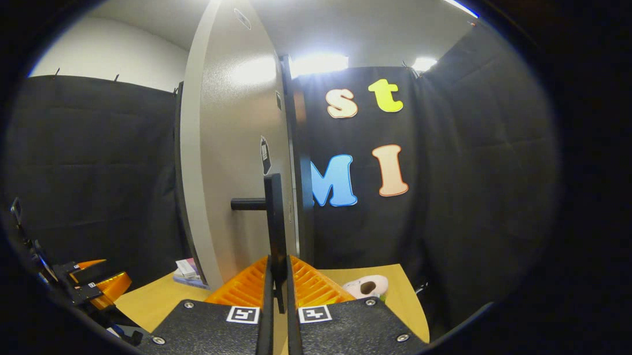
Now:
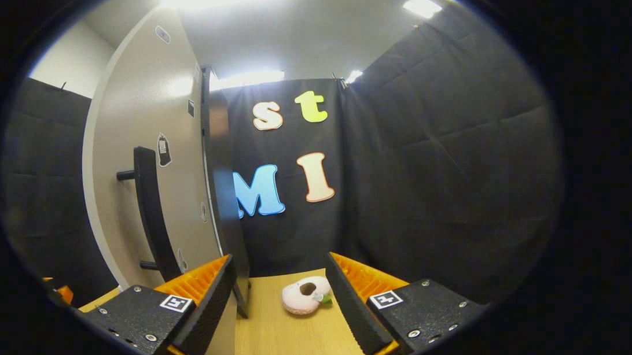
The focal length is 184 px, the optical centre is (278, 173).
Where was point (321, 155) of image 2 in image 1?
[397, 148]
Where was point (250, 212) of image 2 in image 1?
[321, 202]
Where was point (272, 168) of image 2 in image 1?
[347, 158]
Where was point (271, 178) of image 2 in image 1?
[346, 169]
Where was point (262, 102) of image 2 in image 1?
[335, 89]
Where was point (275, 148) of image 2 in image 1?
[350, 137]
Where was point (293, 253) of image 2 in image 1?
[358, 247]
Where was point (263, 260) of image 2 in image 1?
[328, 252]
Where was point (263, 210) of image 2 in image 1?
[334, 201]
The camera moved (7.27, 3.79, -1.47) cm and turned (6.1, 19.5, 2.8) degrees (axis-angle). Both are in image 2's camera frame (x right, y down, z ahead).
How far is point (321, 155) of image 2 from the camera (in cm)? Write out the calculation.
Same point in image 1: (397, 148)
Lens distortion: too large to triangulate
Estimated depth ≈ 103.2 cm
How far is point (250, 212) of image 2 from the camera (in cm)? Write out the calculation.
Same point in image 1: (321, 202)
Lens distortion: too large to triangulate
Estimated depth ≈ 96.7 cm
